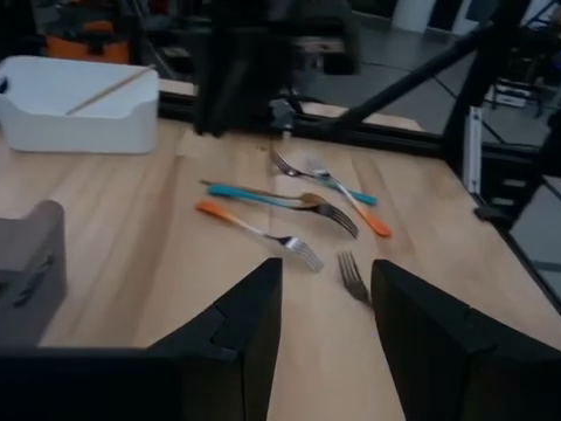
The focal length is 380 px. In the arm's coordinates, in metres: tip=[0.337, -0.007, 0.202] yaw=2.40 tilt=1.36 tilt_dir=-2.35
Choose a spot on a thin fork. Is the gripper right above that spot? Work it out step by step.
Thin fork: at (354, 284)
Going straight down, the gripper lands: below the image
Gap right in the image ≈ 0.085 m
Gap up in the image ≈ 0.217 m
Image right, in the arm's axes = (cos(yaw), sin(yaw)) = (cos(2.40), sin(2.40)) = (-0.737, 0.675)
Image up, in the arm's axes = (-sin(yaw), cos(yaw)) = (-0.675, -0.737)
Move = gap right × image right + gap up × image up = 0.085 × (-0.737, 0.675) + 0.217 × (-0.675, -0.737) = (-0.209, -0.103) m
New position = tip + move = (0.337, -0.007) + (-0.209, -0.103) = (0.128, -0.110) m
Distance to move = √((-0.209)² + (-0.103)²) = 0.233 m
Lined up (within 0.02 m)? 0.233 ≥ 0.02, so no
